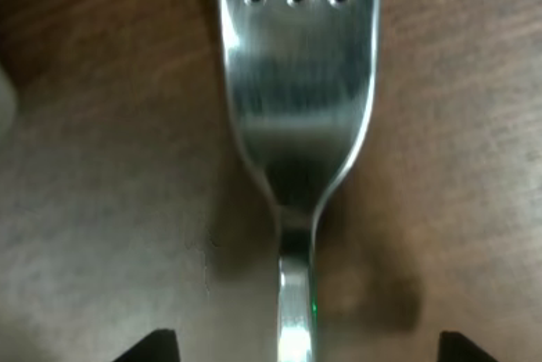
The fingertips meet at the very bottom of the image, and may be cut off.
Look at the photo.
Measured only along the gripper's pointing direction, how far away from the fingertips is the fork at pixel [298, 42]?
Roughly 0.008m ahead of the tips.
